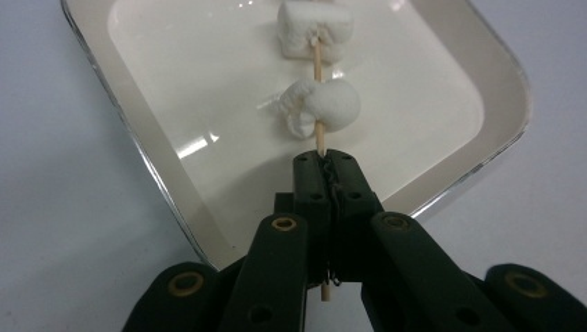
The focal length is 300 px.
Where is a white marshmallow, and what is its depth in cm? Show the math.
Position in the image: (310, 20)
Edges: (278, 27), (350, 34)
Span in the image = √((350 - 278)² + (34 - 27)²) = 72 px
Physical span ≈ 2.6 cm
Depth = focal length × physical span / span in the image = 300 × 2.6 / 72 = 10.8 cm
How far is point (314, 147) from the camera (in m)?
0.124
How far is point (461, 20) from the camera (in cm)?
13.7
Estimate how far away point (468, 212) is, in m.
0.128
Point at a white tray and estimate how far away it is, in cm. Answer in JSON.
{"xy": [197, 72], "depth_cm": 12.6}
